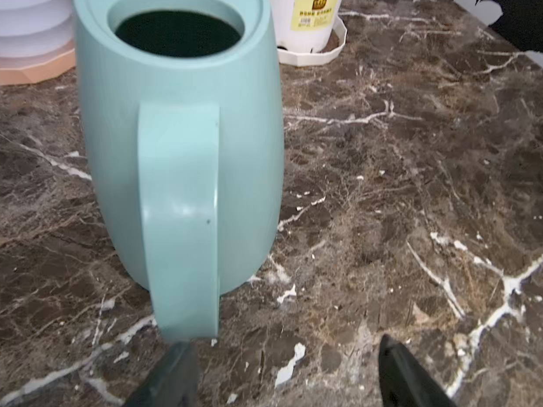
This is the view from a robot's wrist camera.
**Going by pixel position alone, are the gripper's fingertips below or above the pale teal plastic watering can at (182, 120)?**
Below

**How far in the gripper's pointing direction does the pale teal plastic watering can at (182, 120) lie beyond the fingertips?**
About 0.045 meters

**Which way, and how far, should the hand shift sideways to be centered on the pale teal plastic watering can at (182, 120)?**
0.039 meters to the left

